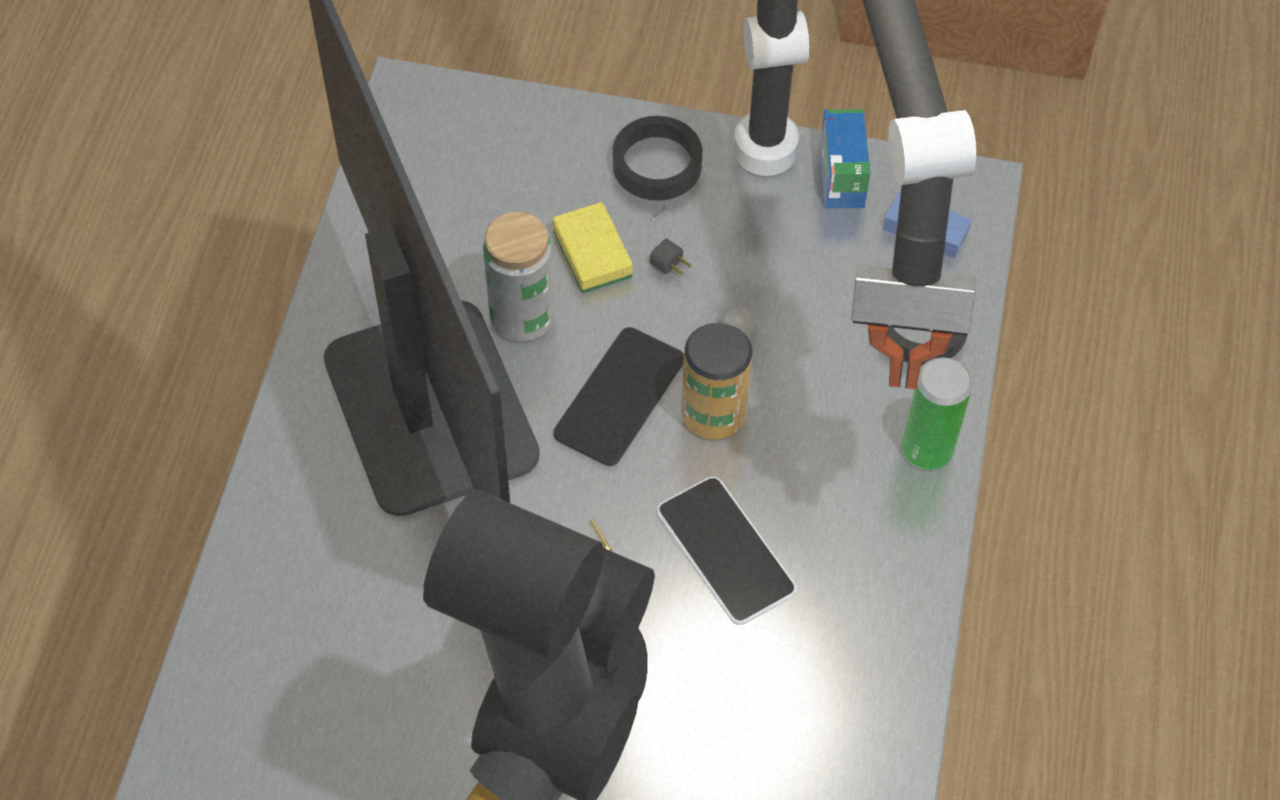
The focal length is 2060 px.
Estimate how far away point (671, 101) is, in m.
3.493
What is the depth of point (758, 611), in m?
1.963
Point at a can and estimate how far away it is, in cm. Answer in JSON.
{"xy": [936, 413], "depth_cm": 195.7}
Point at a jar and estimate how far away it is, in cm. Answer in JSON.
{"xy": [519, 276], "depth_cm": 202.2}
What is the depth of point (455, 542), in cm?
152.3
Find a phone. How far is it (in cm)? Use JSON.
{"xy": [726, 551], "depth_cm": 199.6}
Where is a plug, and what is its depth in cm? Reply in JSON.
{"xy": [668, 257], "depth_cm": 215.8}
